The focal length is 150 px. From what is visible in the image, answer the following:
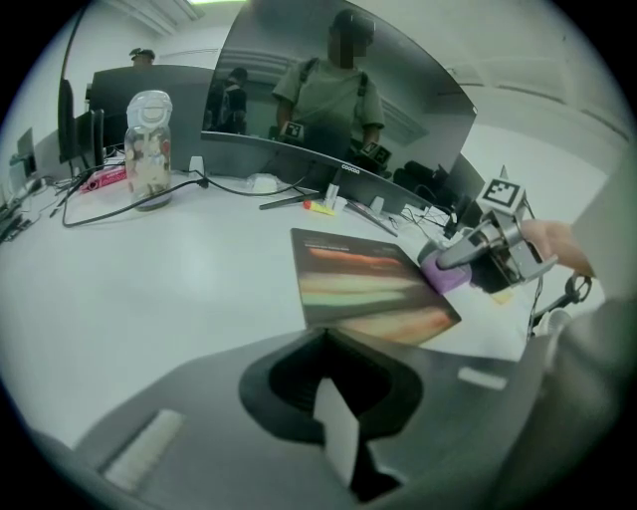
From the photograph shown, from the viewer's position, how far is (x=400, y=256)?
274 mm

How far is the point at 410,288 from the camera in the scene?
0.652 feet

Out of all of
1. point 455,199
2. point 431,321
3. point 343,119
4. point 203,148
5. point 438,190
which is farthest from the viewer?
point 455,199

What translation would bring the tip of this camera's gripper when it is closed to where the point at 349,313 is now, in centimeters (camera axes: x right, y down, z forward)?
(2.0, 0.3, 2.8)

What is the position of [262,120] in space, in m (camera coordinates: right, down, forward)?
(-0.105, -0.241, 0.205)

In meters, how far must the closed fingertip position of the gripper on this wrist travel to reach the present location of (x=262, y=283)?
0.075

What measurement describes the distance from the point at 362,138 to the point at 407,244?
266 millimetres

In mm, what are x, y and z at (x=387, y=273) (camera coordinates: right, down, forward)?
(99, 28, 211)

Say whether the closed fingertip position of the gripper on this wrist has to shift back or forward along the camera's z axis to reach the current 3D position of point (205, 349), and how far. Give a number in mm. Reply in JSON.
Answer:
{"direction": "back", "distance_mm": 32}

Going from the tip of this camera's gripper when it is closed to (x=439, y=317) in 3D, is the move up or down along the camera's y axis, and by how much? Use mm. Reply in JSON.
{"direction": "down", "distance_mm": 33}

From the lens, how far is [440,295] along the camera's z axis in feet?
0.680

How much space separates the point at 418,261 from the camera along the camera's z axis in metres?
0.254

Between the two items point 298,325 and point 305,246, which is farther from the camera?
point 305,246

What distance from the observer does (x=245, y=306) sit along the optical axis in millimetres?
114

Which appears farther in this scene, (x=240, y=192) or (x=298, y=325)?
(x=240, y=192)

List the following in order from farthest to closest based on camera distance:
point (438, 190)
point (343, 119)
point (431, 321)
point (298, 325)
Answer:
point (438, 190), point (343, 119), point (431, 321), point (298, 325)

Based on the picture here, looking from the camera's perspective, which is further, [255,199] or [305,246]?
[255,199]

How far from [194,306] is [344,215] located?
1.127 feet

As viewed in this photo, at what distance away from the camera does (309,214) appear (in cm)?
30.1

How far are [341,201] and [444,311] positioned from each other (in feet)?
1.030

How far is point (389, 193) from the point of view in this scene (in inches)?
18.53

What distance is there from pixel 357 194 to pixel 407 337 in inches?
16.75

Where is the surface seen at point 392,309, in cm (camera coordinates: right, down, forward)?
(8.2, 6.3, 15.7)

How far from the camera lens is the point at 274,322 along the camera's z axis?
11.1 cm

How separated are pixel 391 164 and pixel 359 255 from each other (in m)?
0.254

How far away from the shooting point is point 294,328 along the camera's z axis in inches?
4.43

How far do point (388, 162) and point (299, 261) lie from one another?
31.7 centimetres
